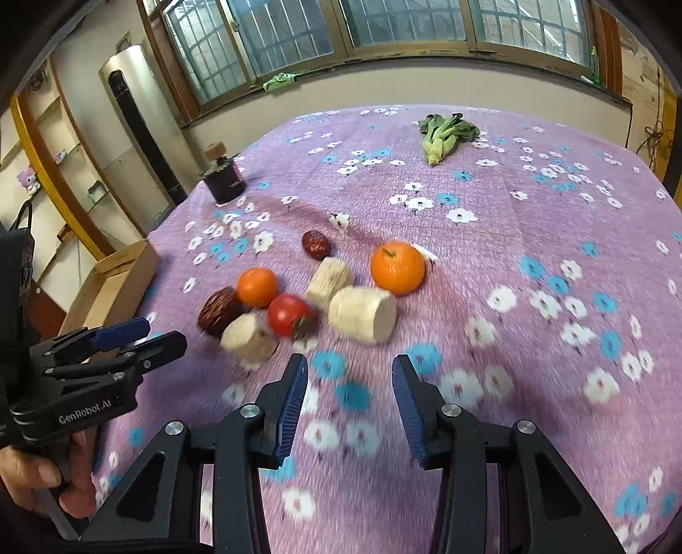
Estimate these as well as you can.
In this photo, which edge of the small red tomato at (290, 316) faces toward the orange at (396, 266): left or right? Right
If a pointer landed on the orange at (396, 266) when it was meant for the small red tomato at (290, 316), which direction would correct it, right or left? Left
